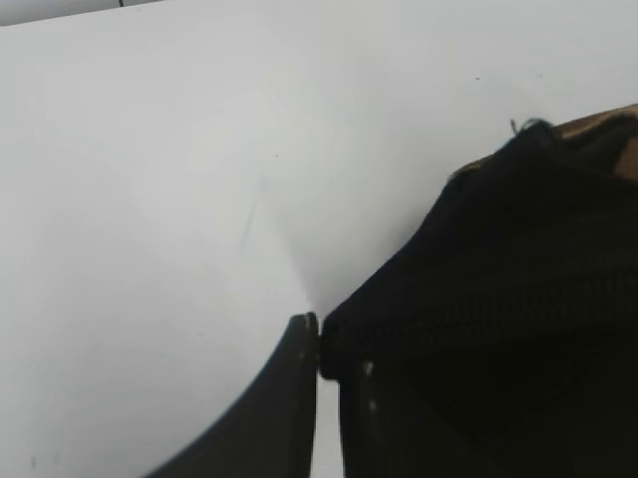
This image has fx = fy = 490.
Can you tell how far the spot at pixel (64,20) is from the camera?
The depth is 35.0 cm.
What's the range from the camera to the spot at pixel (382,89)?
The depth is 35.0 cm.
what's the gap in depth from the spot at pixel (161,244) to the spot at pixel (182,108)
Something like 5.1 cm.
Which lies at a shorter distance from the camera: the spot at pixel (187,280) or the spot at pixel (400,90)?
I'd say the spot at pixel (187,280).
Find the depth of the spot at pixel (590,100).
36.8 cm.
Between the spot at pixel (187,280) and the spot at pixel (182,108), what's the distance?
Around 12.3 cm, point to point.
